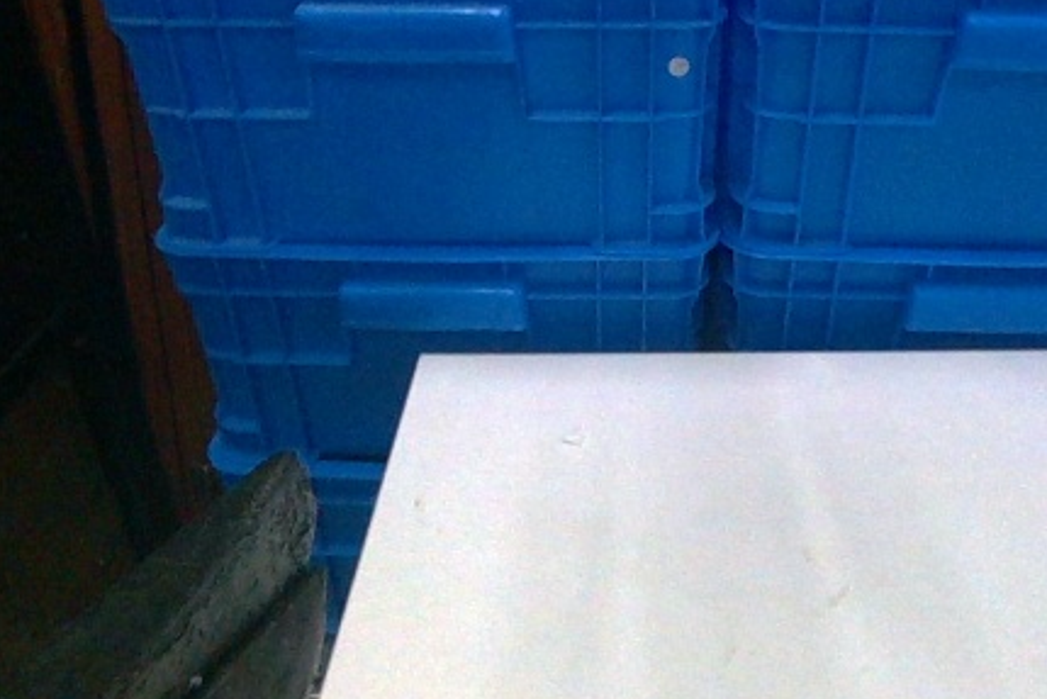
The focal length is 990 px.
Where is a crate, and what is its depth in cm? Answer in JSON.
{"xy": [395, 47], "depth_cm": 46.4}
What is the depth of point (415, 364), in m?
0.575
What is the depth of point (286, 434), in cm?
60.7
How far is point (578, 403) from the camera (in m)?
0.514
